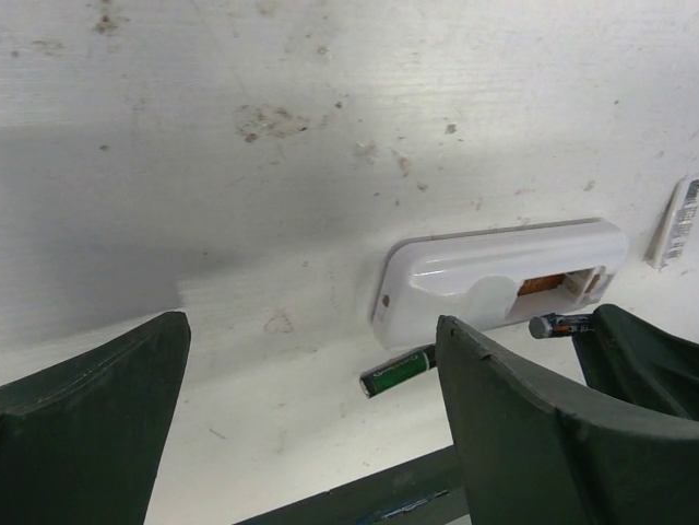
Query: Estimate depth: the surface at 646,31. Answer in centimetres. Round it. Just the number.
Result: 18
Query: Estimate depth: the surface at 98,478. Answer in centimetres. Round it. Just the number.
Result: 9
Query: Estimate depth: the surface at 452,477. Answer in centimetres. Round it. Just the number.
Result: 36
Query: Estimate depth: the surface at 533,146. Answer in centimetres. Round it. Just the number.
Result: 19
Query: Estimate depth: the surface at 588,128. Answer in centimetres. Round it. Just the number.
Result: 20
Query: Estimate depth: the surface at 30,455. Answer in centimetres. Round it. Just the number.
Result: 7
